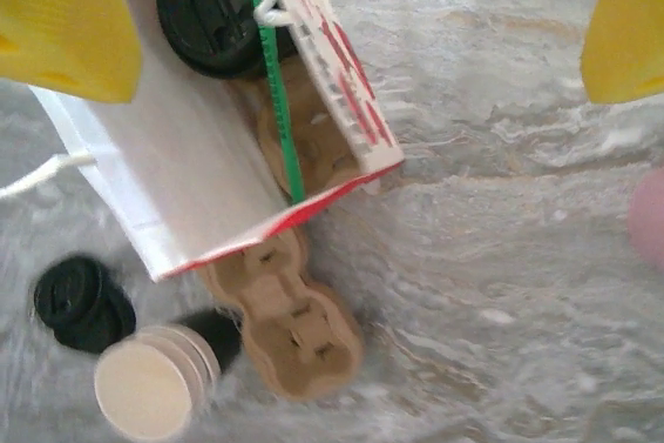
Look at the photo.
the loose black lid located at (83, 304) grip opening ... 81 millimeters.
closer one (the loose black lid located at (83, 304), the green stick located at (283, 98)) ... The green stick.
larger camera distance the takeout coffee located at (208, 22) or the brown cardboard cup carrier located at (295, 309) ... The brown cardboard cup carrier.
